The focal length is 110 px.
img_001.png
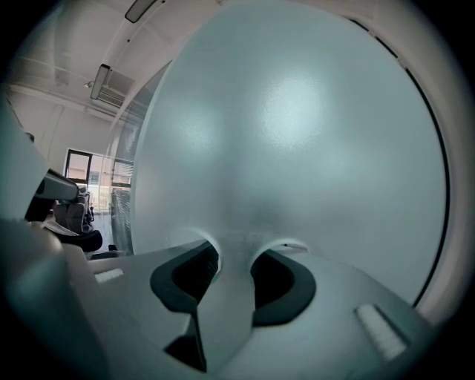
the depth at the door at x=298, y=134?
0.085 m
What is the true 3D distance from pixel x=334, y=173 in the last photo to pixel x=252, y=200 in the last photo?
0.089 m
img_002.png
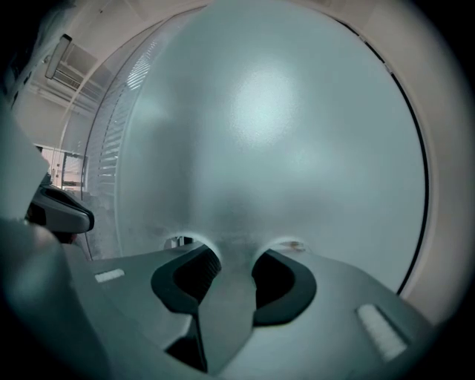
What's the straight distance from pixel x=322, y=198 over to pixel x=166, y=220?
0.154 m
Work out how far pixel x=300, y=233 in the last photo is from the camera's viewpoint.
0.094 m
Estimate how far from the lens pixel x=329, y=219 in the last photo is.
0.091 m
